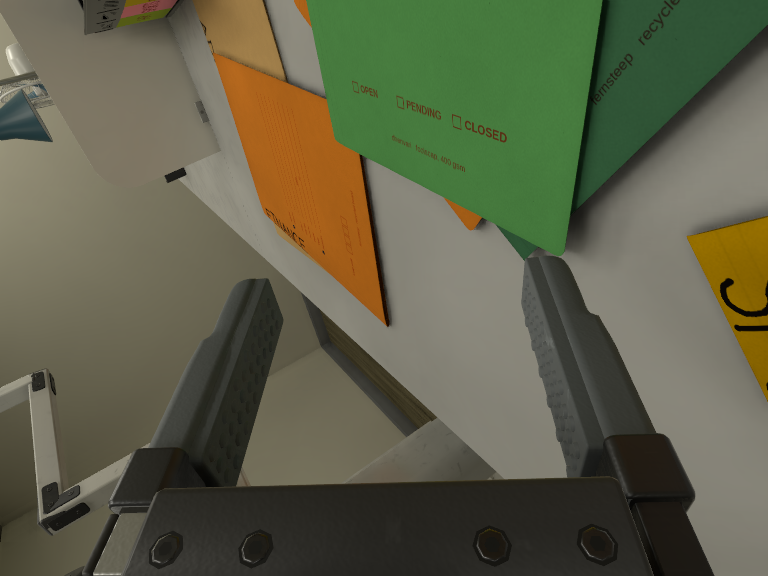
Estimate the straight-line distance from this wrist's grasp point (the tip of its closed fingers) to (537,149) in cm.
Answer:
13.2

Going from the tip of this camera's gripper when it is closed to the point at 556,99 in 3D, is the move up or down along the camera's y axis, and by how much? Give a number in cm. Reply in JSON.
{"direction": "up", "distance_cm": 8.2}

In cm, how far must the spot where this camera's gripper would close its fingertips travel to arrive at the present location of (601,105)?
12.6

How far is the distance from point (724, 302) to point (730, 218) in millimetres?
35

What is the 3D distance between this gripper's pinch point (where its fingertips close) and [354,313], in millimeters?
516

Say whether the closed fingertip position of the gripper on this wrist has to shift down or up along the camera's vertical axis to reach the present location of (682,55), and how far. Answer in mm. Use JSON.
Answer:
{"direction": "up", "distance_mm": 78}

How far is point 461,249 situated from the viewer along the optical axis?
0.344 metres

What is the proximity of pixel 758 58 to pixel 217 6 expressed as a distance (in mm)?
552

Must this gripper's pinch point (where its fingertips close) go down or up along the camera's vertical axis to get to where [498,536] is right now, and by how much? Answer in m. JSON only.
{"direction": "down", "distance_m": 0.031}

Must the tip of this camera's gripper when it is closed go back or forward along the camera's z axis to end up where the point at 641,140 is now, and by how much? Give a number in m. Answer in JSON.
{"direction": "forward", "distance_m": 0.050}

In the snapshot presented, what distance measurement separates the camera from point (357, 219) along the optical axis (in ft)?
1.533

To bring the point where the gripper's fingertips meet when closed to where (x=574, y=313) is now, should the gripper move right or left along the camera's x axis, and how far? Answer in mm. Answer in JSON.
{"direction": "right", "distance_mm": 39}

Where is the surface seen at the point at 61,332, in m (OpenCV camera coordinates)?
(-2.115, 0.292, 3.046)

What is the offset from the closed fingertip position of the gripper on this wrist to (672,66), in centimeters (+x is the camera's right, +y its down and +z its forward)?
(9.6, -7.7, 2.9)

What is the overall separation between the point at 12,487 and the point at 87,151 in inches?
142.03

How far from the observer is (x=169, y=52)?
2.584ft

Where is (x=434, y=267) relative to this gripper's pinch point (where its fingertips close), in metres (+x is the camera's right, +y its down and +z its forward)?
(0.039, -0.018, 0.261)

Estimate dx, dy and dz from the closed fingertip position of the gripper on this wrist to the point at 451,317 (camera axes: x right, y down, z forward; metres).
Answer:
(0.056, 0.025, 0.277)

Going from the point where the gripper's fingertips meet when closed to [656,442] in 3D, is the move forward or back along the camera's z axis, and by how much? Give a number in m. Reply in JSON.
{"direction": "back", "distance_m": 0.054}

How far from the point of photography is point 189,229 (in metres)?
3.245
